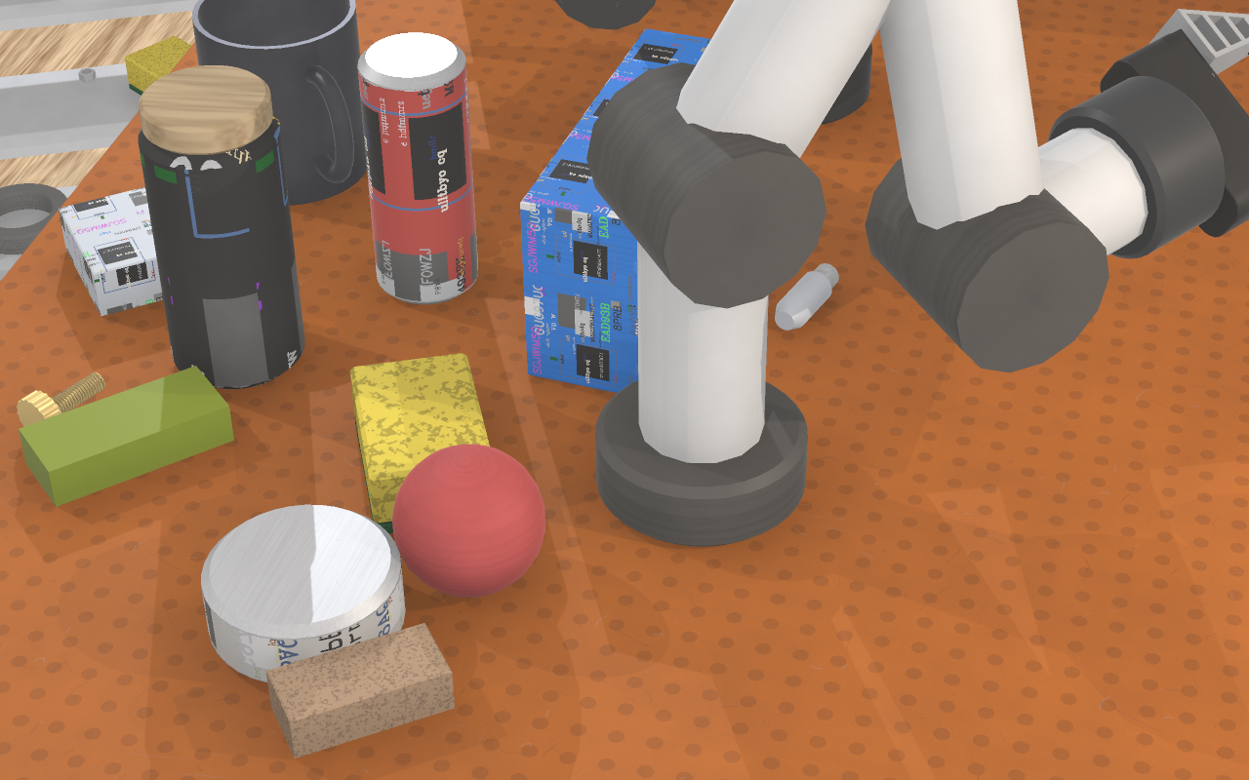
1. Checking: how far is the mug at 297,81 from my camera right now?
Roughly 1232 millimetres
2. How far off is the bolt at 60,403 from whoever took this picture?
Roughly 1111 millimetres
3. Please give distance of the can at 420,167 from the bolt at 60,403.
Roughly 208 millimetres
4. Please tell me the depth of the can at 420,167 as seen from the camera.
Roughly 1145 millimetres
5. Compute the norm of the vector from the jar at 221,224 to the spot at 1148,61.
Roughly 431 millimetres
